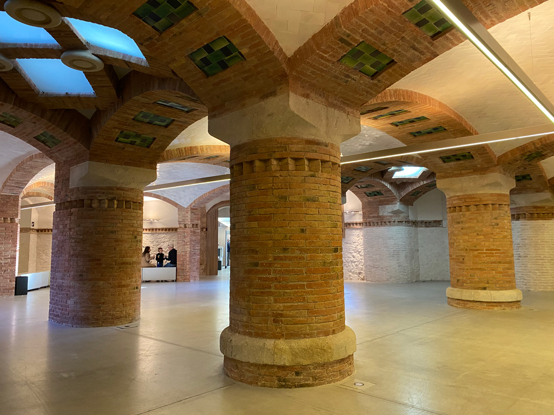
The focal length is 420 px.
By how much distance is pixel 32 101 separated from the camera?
748 centimetres

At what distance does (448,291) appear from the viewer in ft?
33.5

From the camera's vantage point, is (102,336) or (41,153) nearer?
(102,336)

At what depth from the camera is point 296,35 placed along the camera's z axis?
4551 mm

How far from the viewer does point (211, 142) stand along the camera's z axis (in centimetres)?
1041

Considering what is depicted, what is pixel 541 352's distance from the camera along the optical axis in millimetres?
5758

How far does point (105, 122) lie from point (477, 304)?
8.86 m

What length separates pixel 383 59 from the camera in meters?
4.84

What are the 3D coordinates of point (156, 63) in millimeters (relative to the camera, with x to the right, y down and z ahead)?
(-1633, -1957, 5664)

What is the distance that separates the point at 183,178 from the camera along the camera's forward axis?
16312 millimetres

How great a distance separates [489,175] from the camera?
9.79m

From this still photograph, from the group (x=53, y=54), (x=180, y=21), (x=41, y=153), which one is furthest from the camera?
(x=41, y=153)

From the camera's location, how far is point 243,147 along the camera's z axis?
500 centimetres

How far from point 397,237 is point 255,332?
44.2ft

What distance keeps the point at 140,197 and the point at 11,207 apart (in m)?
7.11

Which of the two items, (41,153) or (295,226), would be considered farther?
(41,153)

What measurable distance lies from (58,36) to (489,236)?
939 cm

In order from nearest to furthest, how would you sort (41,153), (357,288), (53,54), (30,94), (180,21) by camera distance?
(180,21) → (53,54) → (30,94) → (41,153) → (357,288)

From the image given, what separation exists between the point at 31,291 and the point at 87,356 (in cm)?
1103

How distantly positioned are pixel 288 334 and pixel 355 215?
1463 cm

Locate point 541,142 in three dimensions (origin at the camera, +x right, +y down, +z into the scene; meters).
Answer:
(5.79, -1.43, 9.14)

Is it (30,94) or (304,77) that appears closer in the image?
(304,77)

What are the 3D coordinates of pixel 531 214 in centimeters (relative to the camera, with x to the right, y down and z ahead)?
(857, 23, 1405)
